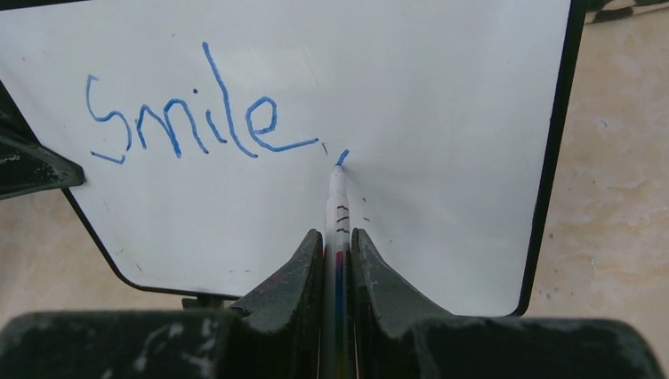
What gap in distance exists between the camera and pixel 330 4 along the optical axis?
0.155 metres

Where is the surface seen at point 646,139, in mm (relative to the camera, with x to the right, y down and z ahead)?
(235, -38, 276)

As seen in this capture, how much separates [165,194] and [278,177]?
81mm

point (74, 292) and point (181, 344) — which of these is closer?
point (181, 344)

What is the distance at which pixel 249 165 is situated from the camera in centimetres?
21.3

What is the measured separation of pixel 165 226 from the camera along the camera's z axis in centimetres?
26.3

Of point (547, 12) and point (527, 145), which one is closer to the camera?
point (547, 12)

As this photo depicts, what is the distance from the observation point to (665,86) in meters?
0.284

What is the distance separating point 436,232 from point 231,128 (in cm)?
12.2

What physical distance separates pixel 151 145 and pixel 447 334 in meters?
0.226

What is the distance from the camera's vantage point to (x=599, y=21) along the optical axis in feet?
1.022

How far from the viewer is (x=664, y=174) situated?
10.43 inches

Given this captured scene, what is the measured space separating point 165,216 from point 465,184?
19.0 cm

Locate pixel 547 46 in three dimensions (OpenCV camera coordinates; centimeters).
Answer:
(8.1, -5.5, 14.2)

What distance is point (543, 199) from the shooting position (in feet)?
0.586

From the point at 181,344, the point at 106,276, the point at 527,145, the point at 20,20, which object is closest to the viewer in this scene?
the point at 181,344

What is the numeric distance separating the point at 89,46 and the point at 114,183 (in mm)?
89

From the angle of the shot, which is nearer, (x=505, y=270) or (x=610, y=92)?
(x=505, y=270)

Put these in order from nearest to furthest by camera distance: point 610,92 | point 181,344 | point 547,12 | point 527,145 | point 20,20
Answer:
point 181,344 < point 547,12 < point 527,145 < point 20,20 < point 610,92

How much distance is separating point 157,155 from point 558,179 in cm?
27.8

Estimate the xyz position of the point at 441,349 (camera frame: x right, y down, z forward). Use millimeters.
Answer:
(9, 13, 31)

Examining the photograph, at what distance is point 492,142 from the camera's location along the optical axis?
169 millimetres

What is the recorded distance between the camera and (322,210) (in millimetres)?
219
